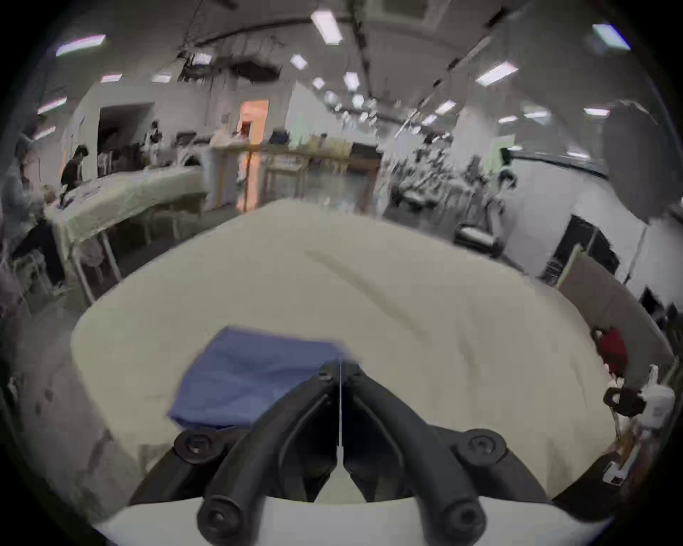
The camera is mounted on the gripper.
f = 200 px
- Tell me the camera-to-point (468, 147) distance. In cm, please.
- 410.5 cm or so.
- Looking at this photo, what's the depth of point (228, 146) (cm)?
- 156.0 cm or so.
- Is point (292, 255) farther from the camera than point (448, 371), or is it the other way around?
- Point (292, 255) lies farther out.
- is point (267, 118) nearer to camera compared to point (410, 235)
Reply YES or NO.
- NO
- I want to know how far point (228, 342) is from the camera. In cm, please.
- It's roughly 27.5 cm from the lens.
